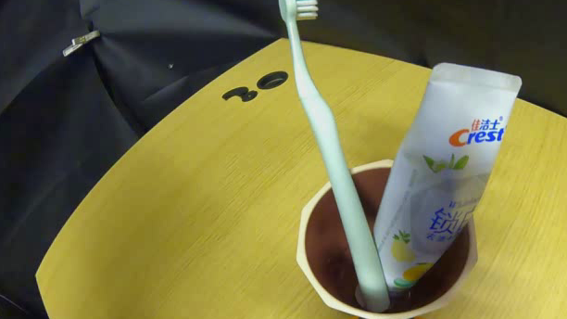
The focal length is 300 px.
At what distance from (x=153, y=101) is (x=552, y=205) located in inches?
36.13

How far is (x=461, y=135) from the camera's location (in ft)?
0.247

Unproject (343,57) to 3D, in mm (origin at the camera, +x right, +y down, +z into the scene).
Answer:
(87, -192, 457)

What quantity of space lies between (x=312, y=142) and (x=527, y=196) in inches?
9.36

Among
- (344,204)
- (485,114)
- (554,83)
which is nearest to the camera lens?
(485,114)

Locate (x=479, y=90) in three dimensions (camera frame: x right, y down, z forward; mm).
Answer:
(54, -24, 69)

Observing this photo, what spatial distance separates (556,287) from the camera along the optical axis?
133 mm

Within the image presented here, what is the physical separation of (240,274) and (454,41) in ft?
1.213

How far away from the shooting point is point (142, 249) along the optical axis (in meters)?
0.330

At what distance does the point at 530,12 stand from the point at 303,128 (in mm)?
294

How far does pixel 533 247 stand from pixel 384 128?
0.211 meters

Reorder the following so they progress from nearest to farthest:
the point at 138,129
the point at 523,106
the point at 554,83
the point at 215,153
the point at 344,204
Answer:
the point at 344,204, the point at 554,83, the point at 523,106, the point at 215,153, the point at 138,129

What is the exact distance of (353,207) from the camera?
12.1 centimetres

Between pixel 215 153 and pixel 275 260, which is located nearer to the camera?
pixel 275 260

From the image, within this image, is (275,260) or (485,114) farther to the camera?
(275,260)

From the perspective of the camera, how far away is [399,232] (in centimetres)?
10.4

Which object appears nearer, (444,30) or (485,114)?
(485,114)

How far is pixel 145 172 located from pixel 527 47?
0.535m

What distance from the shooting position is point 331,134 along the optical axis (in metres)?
0.130

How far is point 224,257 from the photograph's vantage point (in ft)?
0.906

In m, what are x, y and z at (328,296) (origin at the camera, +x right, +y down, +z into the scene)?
(0.014, 0.060, 0.104)

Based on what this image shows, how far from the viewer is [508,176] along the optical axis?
0.218m

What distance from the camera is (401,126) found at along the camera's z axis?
310 millimetres
